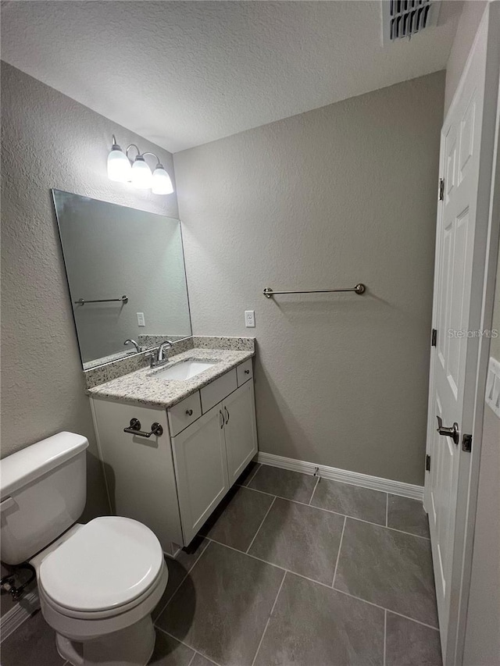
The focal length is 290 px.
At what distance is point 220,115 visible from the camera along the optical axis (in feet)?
5.31

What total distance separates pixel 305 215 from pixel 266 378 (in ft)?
3.62

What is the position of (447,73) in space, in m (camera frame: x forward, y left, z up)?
(1.33, -0.91, 1.20)

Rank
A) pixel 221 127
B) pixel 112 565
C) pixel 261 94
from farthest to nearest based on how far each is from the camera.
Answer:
pixel 221 127 → pixel 261 94 → pixel 112 565

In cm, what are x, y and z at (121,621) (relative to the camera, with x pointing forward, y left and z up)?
(90, 40, -90)

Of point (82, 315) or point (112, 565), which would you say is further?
point (82, 315)

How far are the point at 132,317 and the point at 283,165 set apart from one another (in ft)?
4.33

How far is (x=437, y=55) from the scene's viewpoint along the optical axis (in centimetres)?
126

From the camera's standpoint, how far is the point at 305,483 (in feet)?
6.38

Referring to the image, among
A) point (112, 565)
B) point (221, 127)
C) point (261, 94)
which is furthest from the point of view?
point (221, 127)

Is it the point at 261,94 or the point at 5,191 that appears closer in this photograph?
the point at 5,191

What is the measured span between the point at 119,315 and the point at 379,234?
5.15 feet

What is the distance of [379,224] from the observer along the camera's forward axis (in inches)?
62.7

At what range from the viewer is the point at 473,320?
0.73m

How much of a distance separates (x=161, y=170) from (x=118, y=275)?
679 millimetres

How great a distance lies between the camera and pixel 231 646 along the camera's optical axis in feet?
3.62

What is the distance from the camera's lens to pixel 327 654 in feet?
3.48

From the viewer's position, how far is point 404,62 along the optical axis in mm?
1301

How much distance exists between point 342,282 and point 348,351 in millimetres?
427

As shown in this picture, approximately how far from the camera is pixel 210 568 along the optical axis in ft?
4.61

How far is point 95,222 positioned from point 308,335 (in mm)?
1392

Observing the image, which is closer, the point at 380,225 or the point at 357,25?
the point at 357,25

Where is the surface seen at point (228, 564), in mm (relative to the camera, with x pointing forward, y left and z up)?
(1420, 106, -1145)
